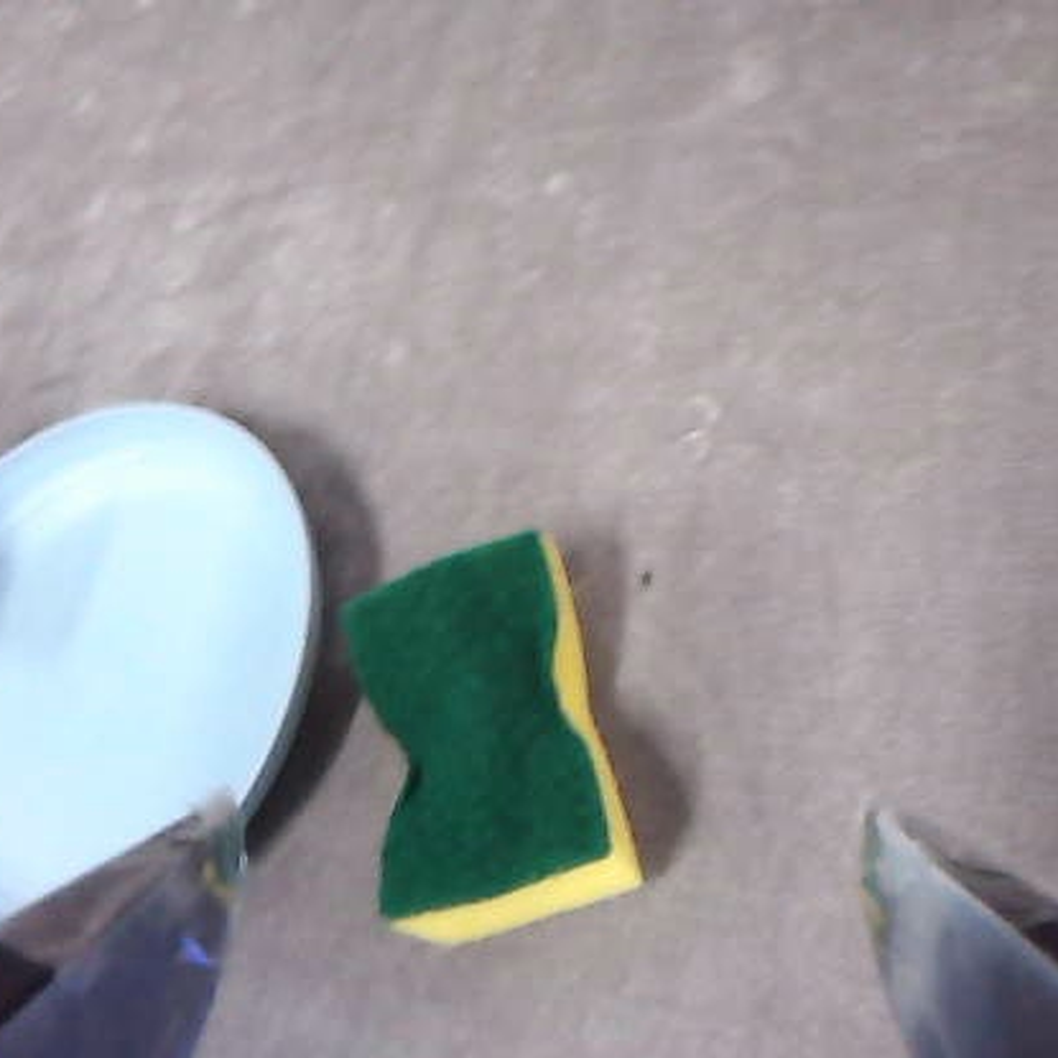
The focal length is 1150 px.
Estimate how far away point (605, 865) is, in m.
0.283
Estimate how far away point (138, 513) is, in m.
0.446
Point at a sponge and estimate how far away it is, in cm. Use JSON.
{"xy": [508, 834], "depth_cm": 29.0}
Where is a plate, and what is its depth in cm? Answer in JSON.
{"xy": [128, 567], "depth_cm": 43.9}
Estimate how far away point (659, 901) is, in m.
0.304
